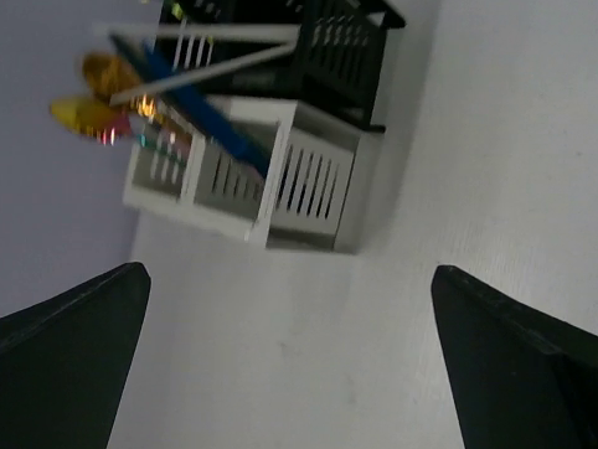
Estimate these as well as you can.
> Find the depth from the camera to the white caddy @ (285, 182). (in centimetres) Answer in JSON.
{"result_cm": 34.7}
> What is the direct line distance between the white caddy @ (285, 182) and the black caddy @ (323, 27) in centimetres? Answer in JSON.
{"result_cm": 11.6}
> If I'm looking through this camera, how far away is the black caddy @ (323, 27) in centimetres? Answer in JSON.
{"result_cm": 34.8}
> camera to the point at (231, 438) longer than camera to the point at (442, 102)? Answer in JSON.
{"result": true}
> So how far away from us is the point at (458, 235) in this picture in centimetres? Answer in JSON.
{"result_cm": 39.5}
